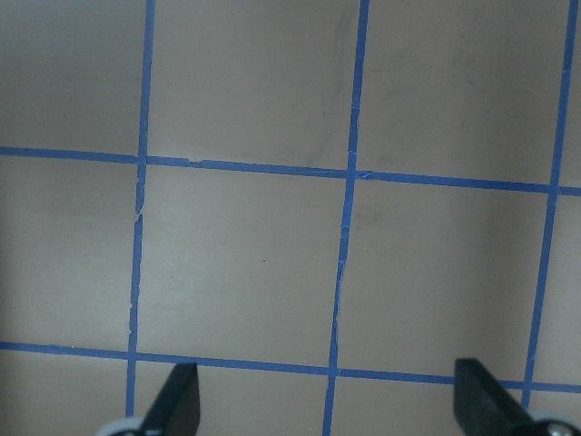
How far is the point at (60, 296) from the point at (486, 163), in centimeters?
52.4 cm
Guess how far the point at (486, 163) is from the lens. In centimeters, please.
48.5 cm
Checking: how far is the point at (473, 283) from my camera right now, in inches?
19.5 in
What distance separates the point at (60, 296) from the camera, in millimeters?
502 mm
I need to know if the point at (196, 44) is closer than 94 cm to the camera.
yes
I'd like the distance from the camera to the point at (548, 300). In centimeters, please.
49.7 cm
